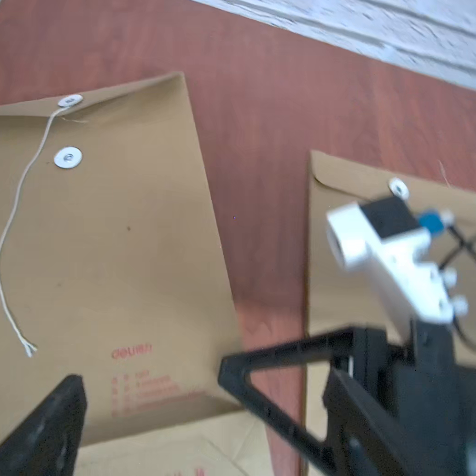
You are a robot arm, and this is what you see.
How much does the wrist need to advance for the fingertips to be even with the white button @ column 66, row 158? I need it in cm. 24.4 centimeters
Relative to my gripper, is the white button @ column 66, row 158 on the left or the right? Left
